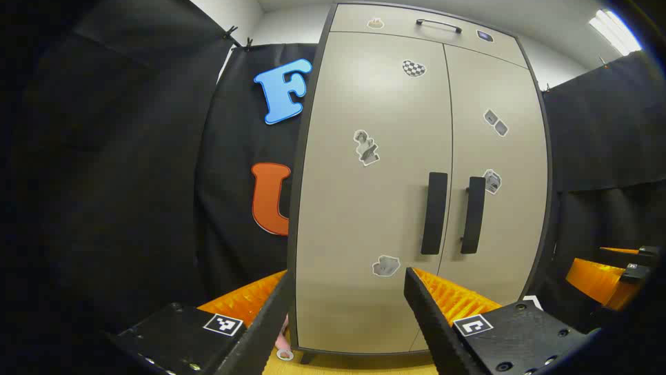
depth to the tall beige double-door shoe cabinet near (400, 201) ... 0.327 metres
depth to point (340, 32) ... 0.345 metres
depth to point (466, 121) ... 0.316 metres
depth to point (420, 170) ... 0.324 metres
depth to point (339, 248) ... 0.335 metres
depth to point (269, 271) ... 0.757 metres
